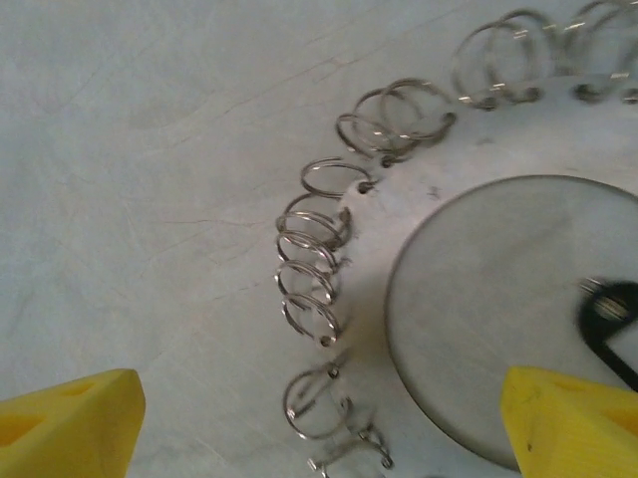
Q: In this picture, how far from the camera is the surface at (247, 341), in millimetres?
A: 158
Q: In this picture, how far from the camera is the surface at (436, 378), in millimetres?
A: 127
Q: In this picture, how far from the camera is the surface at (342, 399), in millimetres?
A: 141
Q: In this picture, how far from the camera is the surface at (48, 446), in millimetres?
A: 63
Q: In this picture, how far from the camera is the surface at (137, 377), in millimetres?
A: 93
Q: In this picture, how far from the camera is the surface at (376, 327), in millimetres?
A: 135
